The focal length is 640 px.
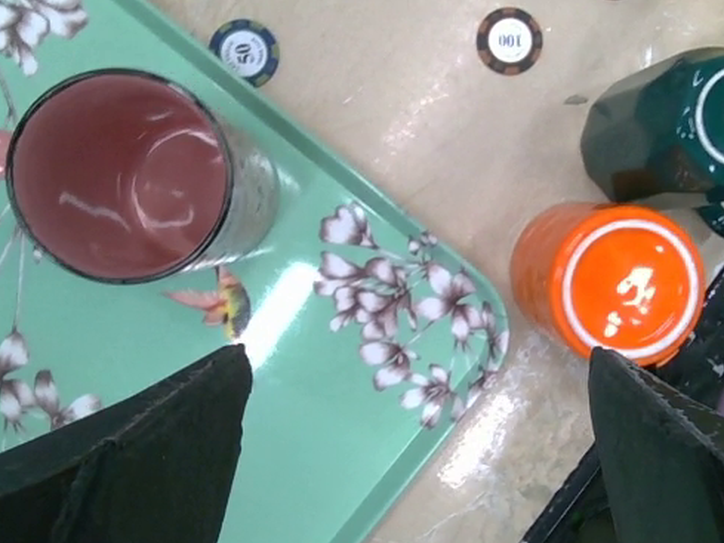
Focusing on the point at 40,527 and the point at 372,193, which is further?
the point at 372,193

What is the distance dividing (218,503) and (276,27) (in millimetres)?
311

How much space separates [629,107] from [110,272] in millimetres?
255

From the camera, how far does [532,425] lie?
39.1 cm

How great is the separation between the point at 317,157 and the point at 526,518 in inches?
10.18

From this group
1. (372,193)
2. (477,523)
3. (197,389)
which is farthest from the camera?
(477,523)

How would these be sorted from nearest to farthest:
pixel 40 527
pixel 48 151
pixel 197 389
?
pixel 40 527 → pixel 197 389 → pixel 48 151

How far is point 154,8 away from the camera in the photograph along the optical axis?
0.365 metres

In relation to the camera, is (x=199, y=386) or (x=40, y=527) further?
(x=199, y=386)

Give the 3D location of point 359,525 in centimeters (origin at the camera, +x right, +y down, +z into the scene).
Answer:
(0.0, 15.3, 38.8)

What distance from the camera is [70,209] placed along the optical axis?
301mm

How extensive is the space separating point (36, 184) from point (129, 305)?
0.124m

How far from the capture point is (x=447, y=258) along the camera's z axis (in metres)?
0.377

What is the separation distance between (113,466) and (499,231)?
12.45 inches

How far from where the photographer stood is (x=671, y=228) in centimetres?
29.5

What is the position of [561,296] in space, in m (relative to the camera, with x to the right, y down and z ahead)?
(0.098, 0.012, 0.301)

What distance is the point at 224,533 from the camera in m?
0.402

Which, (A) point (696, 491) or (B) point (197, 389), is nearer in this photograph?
(A) point (696, 491)

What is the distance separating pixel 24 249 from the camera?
0.391 meters

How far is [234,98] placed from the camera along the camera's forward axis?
0.380 metres

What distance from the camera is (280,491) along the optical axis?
0.398 meters

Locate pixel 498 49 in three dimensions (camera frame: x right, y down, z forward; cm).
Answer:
(8.2, -13.3, 37.1)

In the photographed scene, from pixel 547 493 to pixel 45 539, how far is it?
0.367 metres
